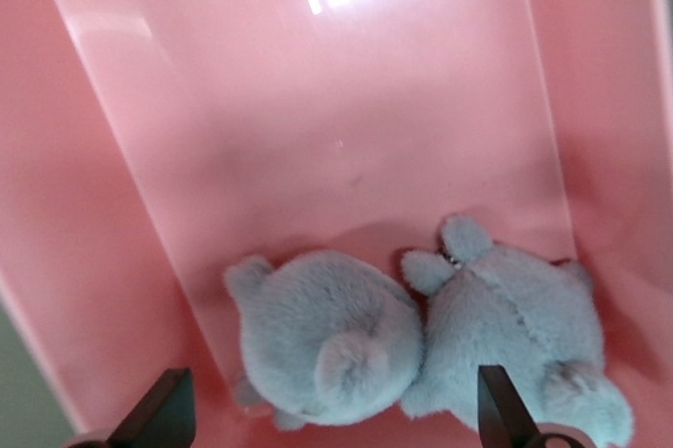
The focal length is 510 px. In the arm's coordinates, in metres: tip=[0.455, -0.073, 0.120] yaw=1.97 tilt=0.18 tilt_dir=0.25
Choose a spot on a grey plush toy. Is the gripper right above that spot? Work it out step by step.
Grey plush toy: at (329, 325)
Spot straight below the gripper: (350, 259)
Error right in the image ≈ -0.008 m
Error up in the image ≈ -0.019 m
Image right, in the arm's axes = (cos(yaw), sin(yaw)) = (cos(1.97), sin(1.97)) = (-0.389, 0.921)
Image up, in the arm's axes = (-sin(yaw), cos(yaw)) = (-0.921, -0.389)
Move = error right × image right + error up × image up = -0.008 × (-0.389, 0.921) + (-0.019) × (-0.921, -0.389) = (0.021, 0.000) m
Goal = tip + move = (0.455, -0.073) + (0.021, 0.000) = (0.476, -0.073) m
Length of the move = √(0.021² + 0.000²) = 0.021 m
Lined up (within 0.02 m)? 0.021 ≥ 0.02, so no
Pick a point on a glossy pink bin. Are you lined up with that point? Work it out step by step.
Glossy pink bin: at (205, 70)
Spot straight below the gripper: (350, 259)
Error right in the image ≈ -0.072 m
Error up in the image ≈ 0.090 m
Image right, in the arm's axes = (cos(yaw), sin(yaw)) = (cos(1.97), sin(1.97)) = (-0.389, 0.921)
Image up, in the arm's axes = (-sin(yaw), cos(yaw)) = (-0.921, -0.389)
Move = error right × image right + error up × image up = -0.072 × (-0.389, 0.921) + 0.090 × (-0.921, -0.389) = (-0.055, -0.101) m
Goal = tip + move = (0.455, -0.073) + (-0.055, -0.101) = (0.400, -0.174) m
Length of the move = √((-0.055)² + (-0.101)²) = 0.115 m
Lined up (within 0.02 m)? 0.115 ≥ 0.02, so no
